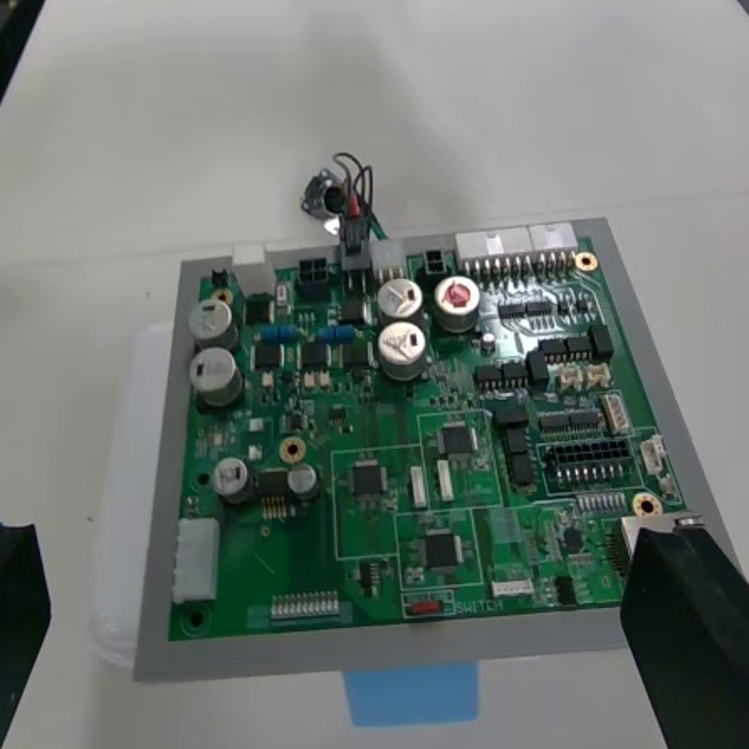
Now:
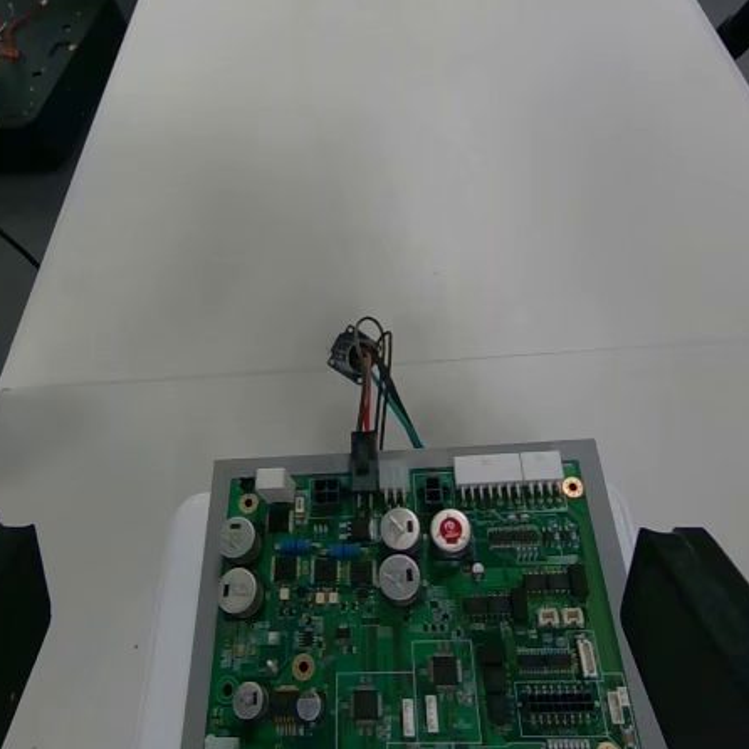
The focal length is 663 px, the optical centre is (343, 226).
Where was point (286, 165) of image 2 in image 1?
[248, 55]
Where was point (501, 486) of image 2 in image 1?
[509, 258]
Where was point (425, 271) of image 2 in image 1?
[399, 145]
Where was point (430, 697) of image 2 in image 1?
[443, 463]
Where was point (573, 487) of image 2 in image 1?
[586, 262]
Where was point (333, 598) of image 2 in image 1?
[324, 380]
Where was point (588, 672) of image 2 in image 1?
[618, 427]
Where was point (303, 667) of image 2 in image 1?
[292, 450]
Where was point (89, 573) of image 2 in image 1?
[36, 449]
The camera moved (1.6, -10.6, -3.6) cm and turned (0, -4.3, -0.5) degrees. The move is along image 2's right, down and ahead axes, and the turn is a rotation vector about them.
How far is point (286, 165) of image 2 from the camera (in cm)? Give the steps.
Same point in image 1: (248, 55)
Lens distortion: small
Corrected for the turn = (248, 55) rotated by (0, 4.3, 0.5) degrees = (300, 56)
Shift in y = 56 − 165 = -109 px
Pixels from centre = 56 − 226 = -170 px
Depth = (focal length × move down − pixels from centre × move ahead) / shift = (663 × (-10.6) − (-170) × (-3.6)) / (-109) = (-7027.8 − 612) / (-109) = -7639.8 / (-109) = 70.1 cm
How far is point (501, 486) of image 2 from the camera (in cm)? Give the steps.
Same point in image 1: (509, 258)
Lens distortion: small
Corrected for the turn = (509, 258) rotated by (0, 4.3, 0.5) degrees = (563, 260)
Shift in y = 260 − 486 = -226 px
Pixels from centre = 260 − 226 = 34 px
Depth = (focal length × move down − pixels from centre × move ahead) / shift = (663 × (-10.6) − 34 × (-3.6)) / (-226) = (-7027.8 − (-122.4)) / (-226) = -6905.4 / (-226) = 30.6 cm
